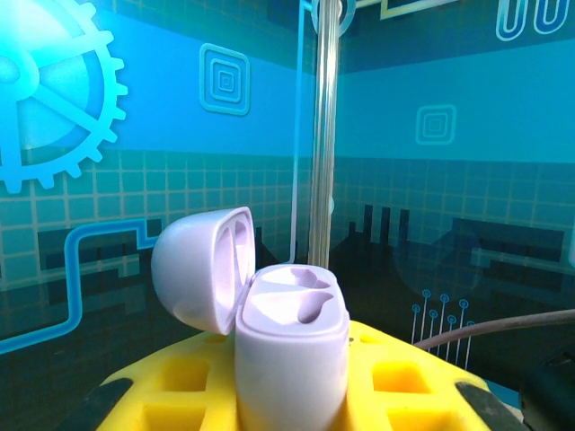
Guess how far the open purple charging case at (x=291, y=346) is from the lens. (Unit: inches) Roughly is fine. Spell it out.
Two inches.
Estimate depth: point (x=485, y=292). (Unit: inches) Roughly is fine. Spell it out.
Twenty-six inches.
How far away does point (x=56, y=35) sit from the point where this was shot? (Unit: inches) Roughly is fine. Spell it out.
Eighteen inches.
What's the depth to point (x=303, y=219)? (Unit: inches) Roughly is fine. Spell it out.
Thirty-four inches.
Would you say point (x=360, y=303) is behind point (x=48, y=193), depth-wise, from the camera's view? Write 1 for yes and 0 for no.
1
